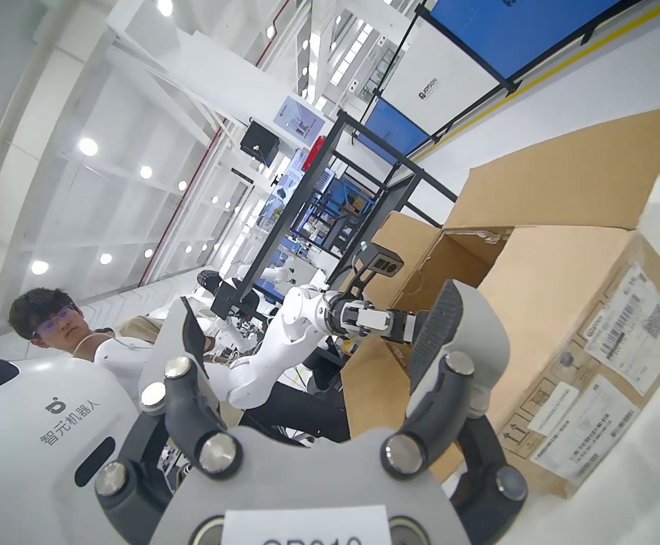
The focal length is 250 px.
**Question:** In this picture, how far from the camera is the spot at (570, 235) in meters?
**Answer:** 0.217

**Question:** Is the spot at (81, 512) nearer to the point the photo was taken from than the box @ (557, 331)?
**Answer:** no

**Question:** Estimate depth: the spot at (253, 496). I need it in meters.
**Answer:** 0.052

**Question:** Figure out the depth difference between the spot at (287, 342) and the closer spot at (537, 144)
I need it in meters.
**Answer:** 0.181

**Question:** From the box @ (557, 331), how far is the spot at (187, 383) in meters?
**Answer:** 0.254

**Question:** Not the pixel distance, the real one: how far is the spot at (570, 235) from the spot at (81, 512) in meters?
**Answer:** 0.569

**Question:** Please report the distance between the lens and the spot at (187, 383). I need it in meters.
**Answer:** 0.073

